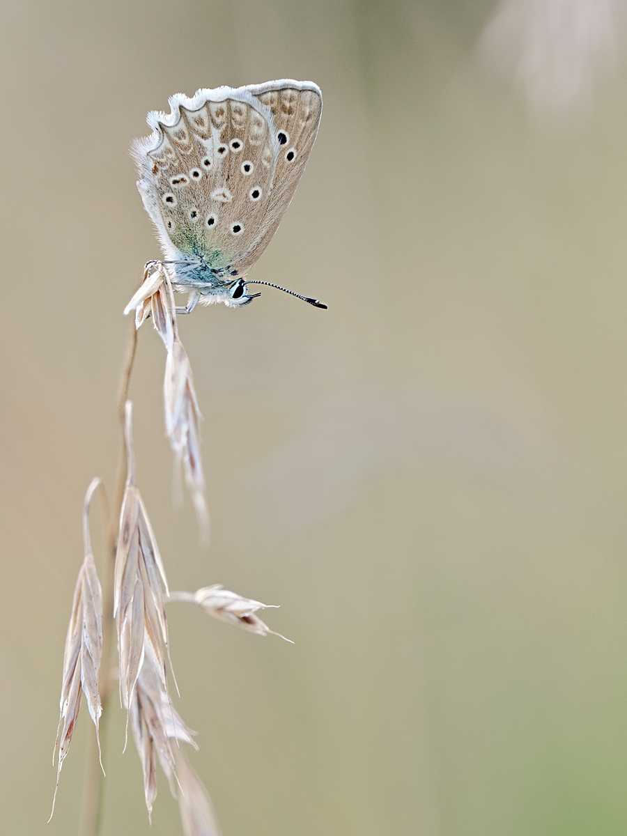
the butterfly at (225, 180) physical width (cm)	1.5
the dried spikelet at (81, 647) observed depth (cm)	5.0
3D distance between the dried plant husk at (138, 584) and the butterfly at (225, 180) (cm)	3.6
true length of the dried plant husk at (138, 584) (cm)	2.1
